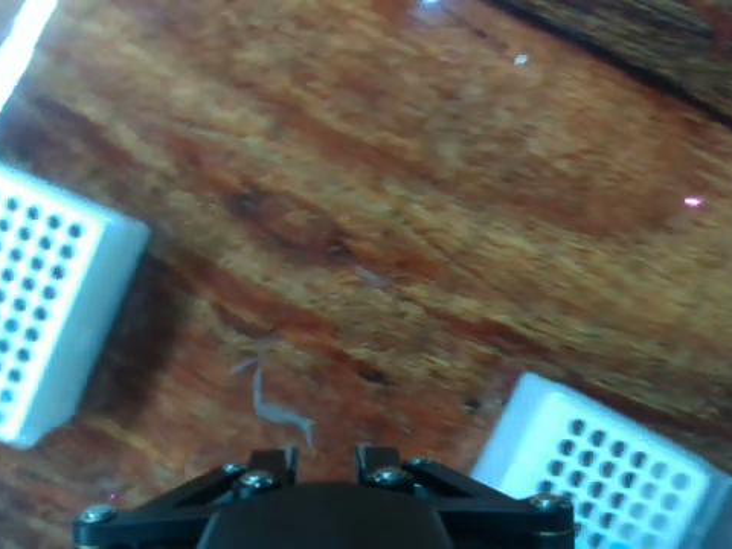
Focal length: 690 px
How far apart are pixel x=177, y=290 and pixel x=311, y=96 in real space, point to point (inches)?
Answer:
5.1 inches
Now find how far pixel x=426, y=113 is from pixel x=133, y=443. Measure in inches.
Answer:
9.4 inches
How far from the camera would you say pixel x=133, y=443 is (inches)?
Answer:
14.7 inches
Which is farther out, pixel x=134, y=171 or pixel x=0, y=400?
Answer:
Pixel x=134, y=171
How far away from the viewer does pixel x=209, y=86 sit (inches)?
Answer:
14.6 inches
